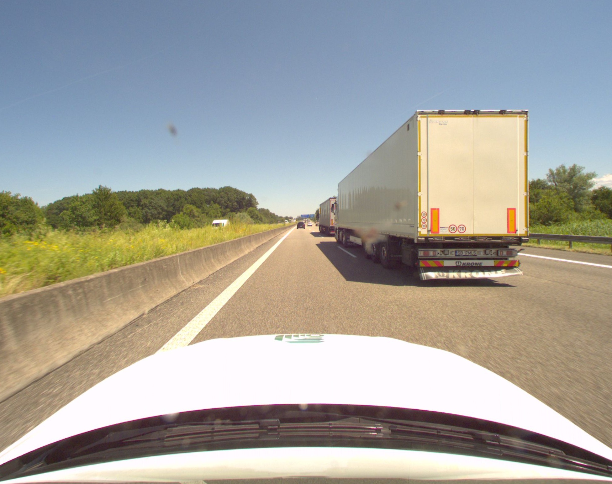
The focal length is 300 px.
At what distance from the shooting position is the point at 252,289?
7001 millimetres

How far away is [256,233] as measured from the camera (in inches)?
832

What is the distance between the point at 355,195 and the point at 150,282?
10.6m

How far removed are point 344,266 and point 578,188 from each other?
100638 millimetres

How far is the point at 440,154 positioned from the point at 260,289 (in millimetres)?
4679

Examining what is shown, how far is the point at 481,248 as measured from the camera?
787cm

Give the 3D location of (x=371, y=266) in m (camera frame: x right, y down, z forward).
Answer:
(2.19, 0.79, 10.45)

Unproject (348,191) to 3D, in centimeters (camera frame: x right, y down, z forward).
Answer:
(227, -273, 1636)

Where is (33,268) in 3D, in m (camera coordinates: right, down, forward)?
(-3.60, 0.34, 3.93)

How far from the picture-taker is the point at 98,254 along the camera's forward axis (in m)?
5.21

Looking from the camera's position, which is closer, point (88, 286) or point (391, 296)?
point (88, 286)

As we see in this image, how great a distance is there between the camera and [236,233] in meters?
15.9

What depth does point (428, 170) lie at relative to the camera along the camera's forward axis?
6.36 meters

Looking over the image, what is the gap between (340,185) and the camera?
750 inches

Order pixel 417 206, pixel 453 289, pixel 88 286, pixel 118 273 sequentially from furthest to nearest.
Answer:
pixel 417 206 → pixel 453 289 → pixel 118 273 → pixel 88 286

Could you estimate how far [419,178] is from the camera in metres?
6.81

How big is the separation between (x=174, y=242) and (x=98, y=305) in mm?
4541

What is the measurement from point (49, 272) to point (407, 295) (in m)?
5.99

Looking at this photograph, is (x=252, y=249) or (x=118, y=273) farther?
(x=252, y=249)

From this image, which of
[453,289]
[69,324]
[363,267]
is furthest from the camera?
[363,267]

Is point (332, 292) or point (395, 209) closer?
point (332, 292)

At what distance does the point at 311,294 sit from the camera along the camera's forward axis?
6.49 m

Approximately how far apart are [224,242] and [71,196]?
62.9 metres
